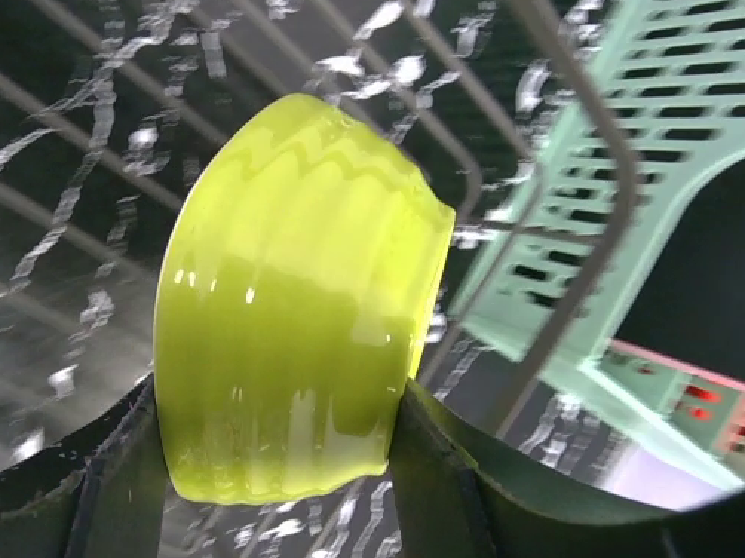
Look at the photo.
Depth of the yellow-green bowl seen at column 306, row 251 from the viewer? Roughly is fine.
4 inches
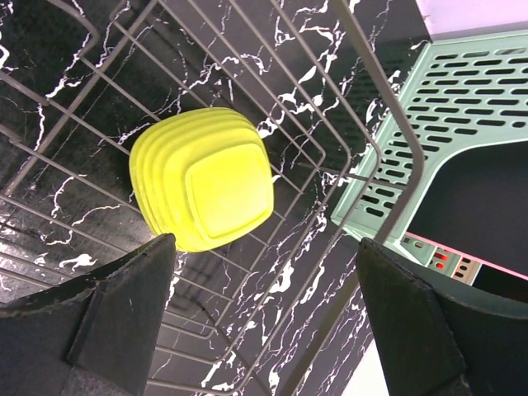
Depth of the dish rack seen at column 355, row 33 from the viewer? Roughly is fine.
7 inches
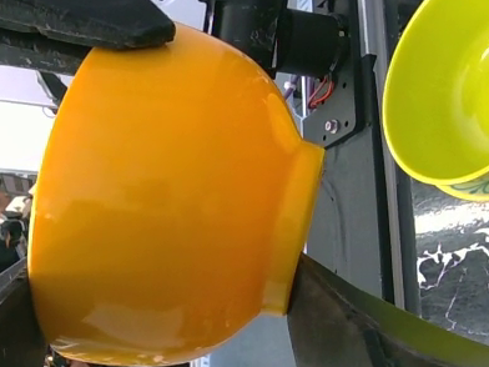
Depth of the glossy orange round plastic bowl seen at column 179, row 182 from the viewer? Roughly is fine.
4 inches
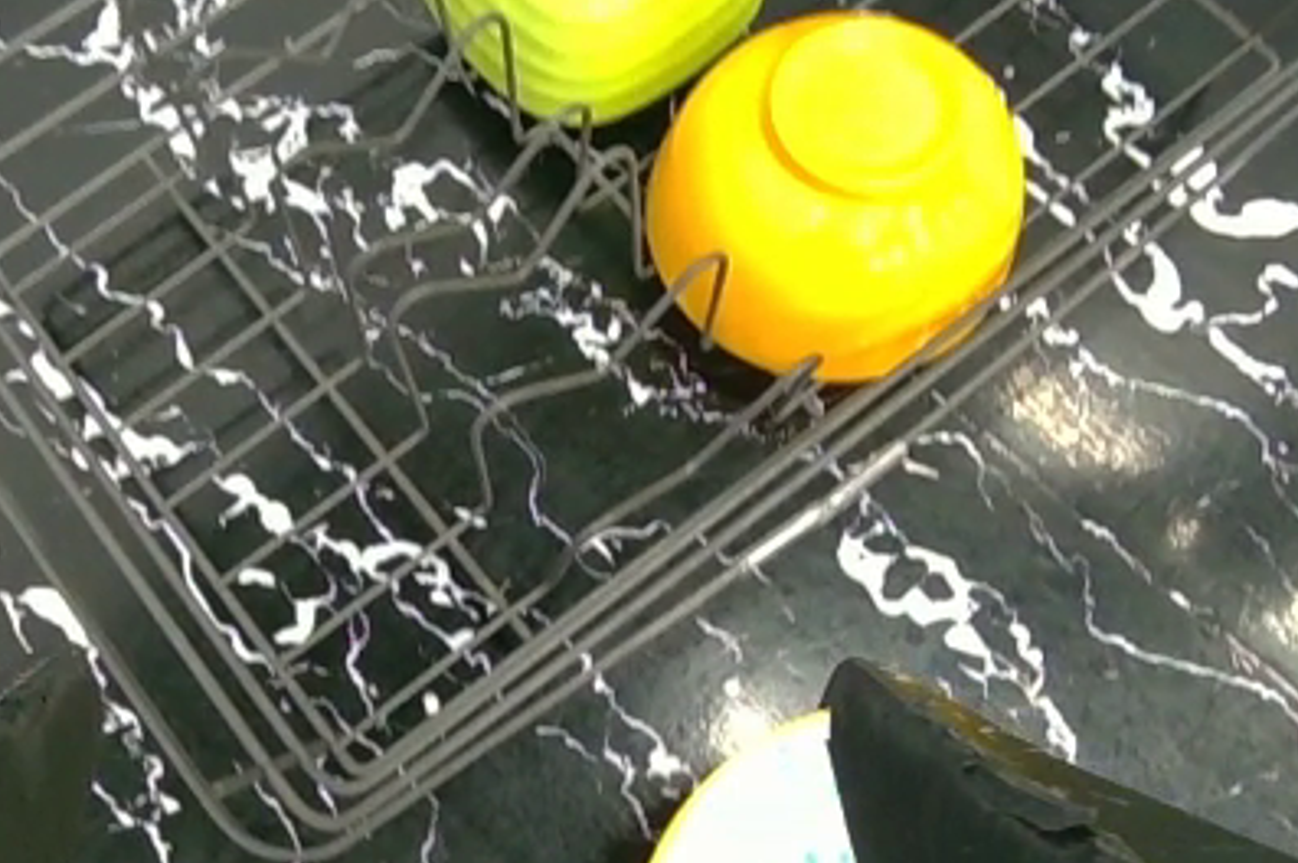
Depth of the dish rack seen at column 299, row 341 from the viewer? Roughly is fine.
16 inches
